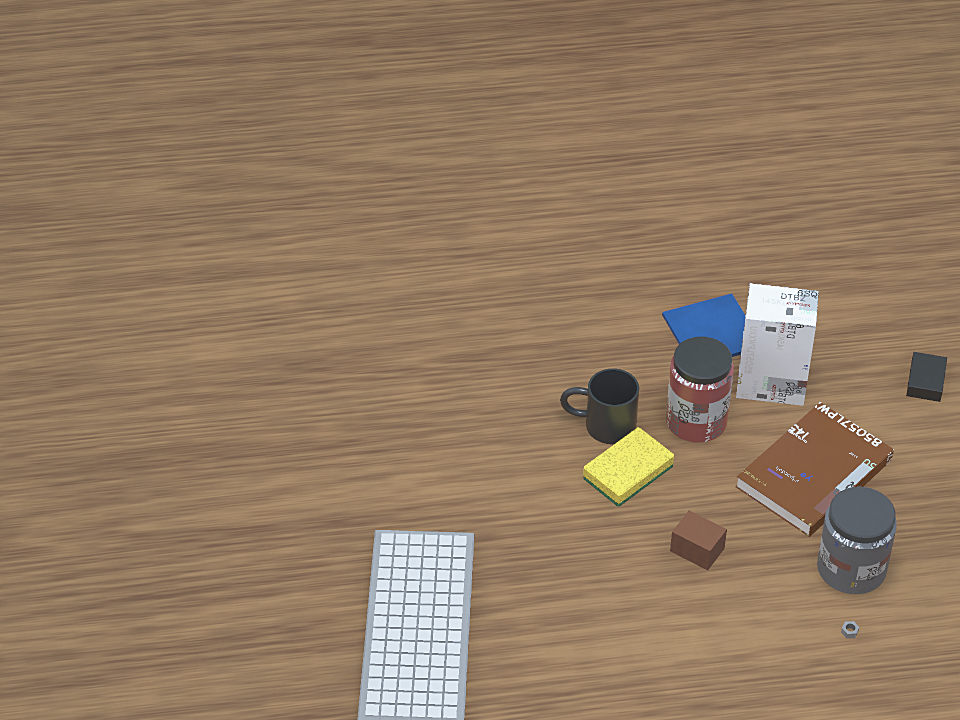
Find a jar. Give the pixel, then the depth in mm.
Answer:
[699, 389], 2999 mm

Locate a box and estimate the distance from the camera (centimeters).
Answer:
[926, 376], 313.6 centimeters

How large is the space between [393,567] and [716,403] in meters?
0.487

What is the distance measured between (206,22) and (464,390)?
2.993 ft

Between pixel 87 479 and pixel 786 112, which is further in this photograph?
pixel 786 112

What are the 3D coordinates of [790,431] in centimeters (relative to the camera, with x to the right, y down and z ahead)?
(42.0, 9.7, 306.8)

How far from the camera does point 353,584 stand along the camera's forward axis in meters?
2.921

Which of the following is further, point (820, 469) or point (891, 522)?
point (820, 469)

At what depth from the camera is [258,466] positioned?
3.056m

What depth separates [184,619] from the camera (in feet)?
9.460

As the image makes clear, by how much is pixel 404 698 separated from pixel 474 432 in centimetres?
45.5

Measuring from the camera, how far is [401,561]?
2.925 m

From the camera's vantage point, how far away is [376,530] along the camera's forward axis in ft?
9.722

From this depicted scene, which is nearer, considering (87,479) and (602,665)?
(602,665)

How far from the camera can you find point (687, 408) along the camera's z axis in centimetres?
303.2

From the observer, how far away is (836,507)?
9.361 feet

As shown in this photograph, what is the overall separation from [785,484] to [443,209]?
0.719m

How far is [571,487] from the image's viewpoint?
3.030 m

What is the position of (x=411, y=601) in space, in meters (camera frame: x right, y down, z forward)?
(-0.087, 0.307, 2.881)
